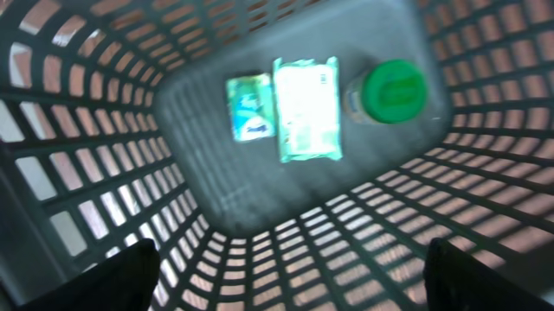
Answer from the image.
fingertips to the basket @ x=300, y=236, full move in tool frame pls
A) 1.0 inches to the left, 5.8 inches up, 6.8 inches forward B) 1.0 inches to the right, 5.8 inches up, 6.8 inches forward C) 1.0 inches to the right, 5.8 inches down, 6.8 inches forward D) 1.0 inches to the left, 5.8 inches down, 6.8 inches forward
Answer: C
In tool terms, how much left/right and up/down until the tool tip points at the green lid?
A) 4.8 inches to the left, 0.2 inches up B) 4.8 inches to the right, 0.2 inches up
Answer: B
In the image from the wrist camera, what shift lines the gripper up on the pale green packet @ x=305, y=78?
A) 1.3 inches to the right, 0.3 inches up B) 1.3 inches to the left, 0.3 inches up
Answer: A
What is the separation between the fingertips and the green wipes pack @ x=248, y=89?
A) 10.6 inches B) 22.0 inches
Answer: A
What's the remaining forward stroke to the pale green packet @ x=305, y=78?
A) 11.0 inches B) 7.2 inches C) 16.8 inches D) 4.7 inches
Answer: A
